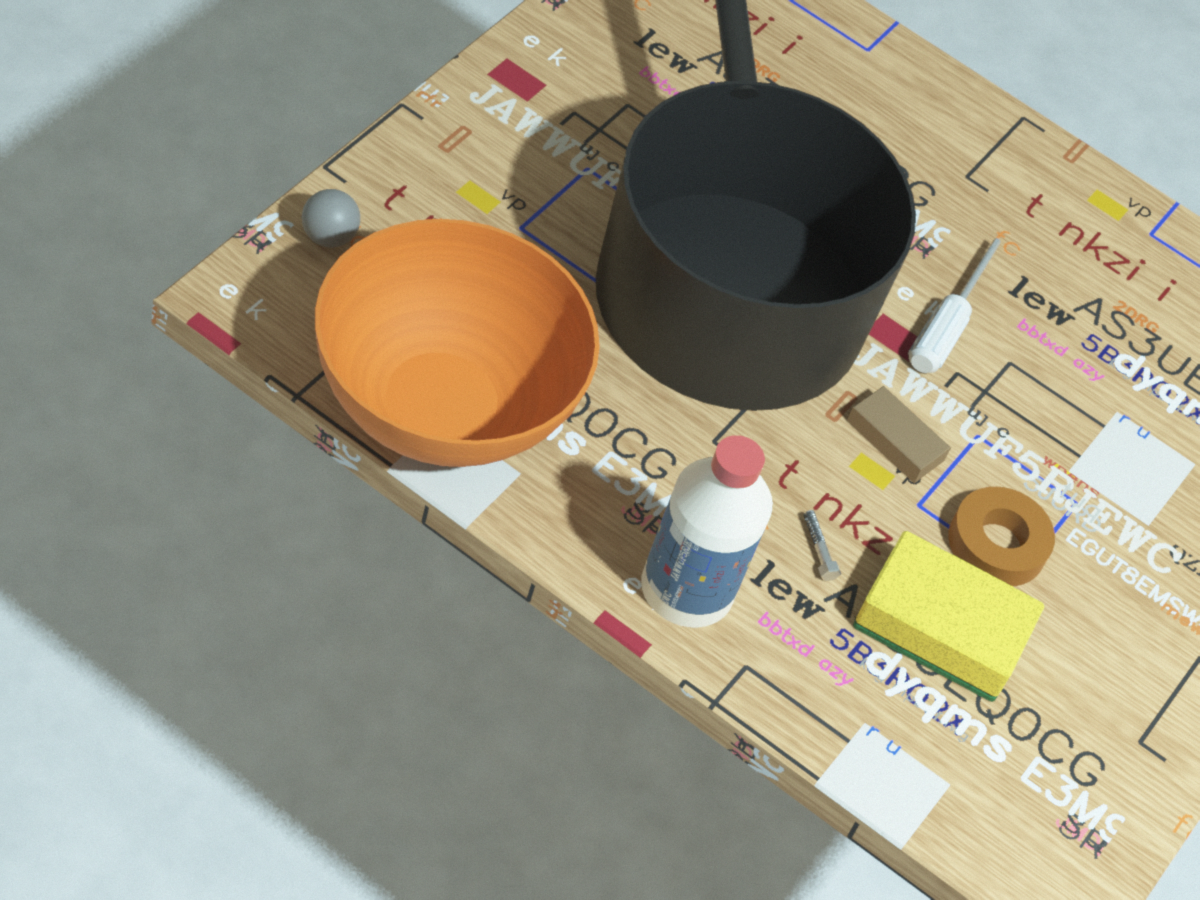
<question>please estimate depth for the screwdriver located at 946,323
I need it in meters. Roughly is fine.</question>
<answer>about 1.8 m</answer>
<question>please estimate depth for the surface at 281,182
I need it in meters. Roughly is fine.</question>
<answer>about 2.6 m</answer>
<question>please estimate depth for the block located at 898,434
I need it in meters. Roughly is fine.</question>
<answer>about 1.7 m</answer>
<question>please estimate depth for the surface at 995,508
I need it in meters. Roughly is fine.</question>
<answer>about 1.7 m</answer>
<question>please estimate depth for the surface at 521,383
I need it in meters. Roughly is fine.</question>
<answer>about 1.7 m</answer>
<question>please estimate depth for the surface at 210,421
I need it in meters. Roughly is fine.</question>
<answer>about 2.4 m</answer>
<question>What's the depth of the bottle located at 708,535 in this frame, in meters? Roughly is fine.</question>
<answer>about 1.5 m</answer>
